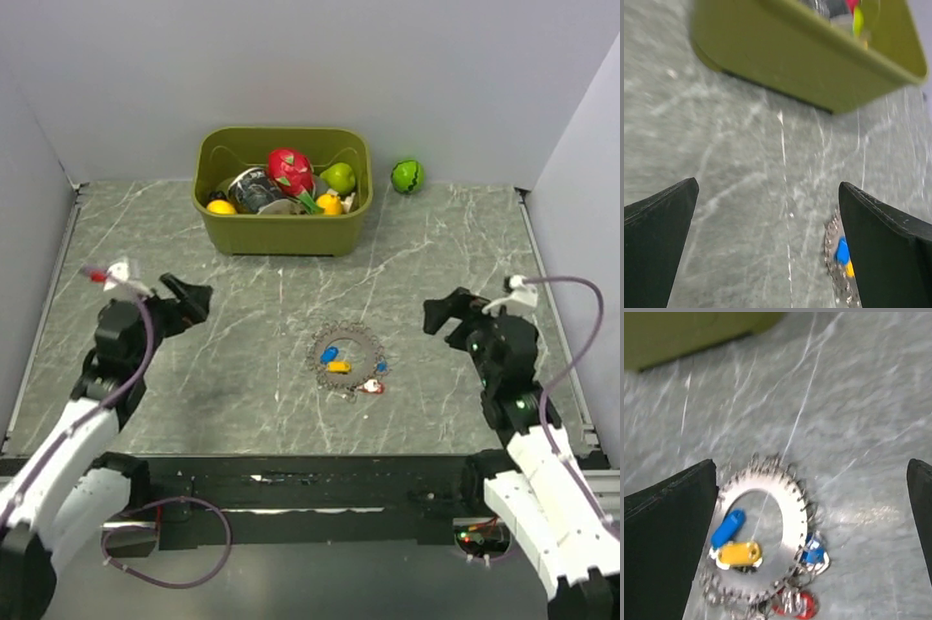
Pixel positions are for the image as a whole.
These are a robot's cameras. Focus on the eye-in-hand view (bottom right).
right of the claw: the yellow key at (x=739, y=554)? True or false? false
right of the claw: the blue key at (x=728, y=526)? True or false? false
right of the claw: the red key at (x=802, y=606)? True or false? false
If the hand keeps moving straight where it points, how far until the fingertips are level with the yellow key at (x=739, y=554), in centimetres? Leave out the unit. 3.6
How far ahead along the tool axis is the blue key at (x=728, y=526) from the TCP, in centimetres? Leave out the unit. 6.5
